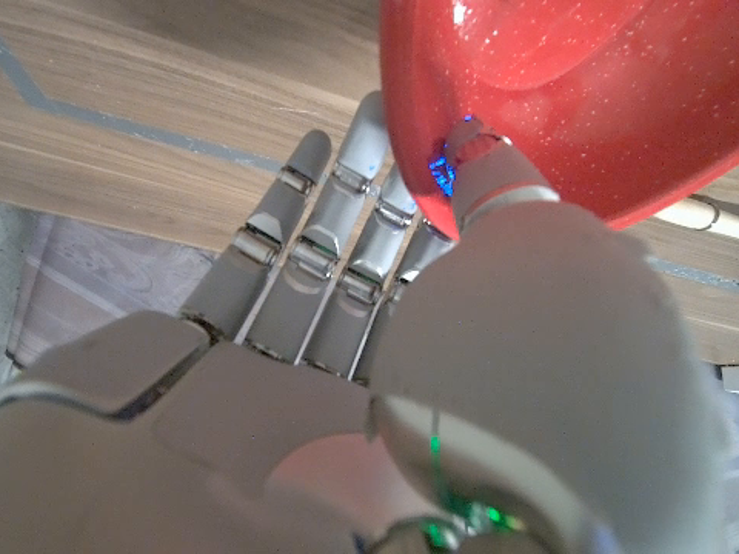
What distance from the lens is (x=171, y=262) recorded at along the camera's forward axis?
0.475 metres

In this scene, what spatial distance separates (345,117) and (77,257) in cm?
45.1

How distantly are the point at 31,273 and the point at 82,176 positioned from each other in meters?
0.215

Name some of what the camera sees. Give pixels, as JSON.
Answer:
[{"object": "bowl", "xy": [591, 93]}]

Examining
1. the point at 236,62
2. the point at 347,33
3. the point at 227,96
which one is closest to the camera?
the point at 347,33

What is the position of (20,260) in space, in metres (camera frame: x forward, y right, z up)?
(0.522, -0.590, 0.026)

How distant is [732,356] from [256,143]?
856mm

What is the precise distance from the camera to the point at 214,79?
0.211 m

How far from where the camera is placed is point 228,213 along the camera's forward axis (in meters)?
0.376

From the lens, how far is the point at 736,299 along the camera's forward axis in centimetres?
43.8

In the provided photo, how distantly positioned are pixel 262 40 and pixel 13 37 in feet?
0.531

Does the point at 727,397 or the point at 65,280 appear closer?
the point at 65,280

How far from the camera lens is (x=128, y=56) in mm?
201

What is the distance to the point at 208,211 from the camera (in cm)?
37.8

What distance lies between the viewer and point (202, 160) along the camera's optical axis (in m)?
0.291

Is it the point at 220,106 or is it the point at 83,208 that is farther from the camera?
the point at 83,208

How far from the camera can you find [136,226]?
1.458 feet

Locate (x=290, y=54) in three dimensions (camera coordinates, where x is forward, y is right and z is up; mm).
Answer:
(193, -46, 115)
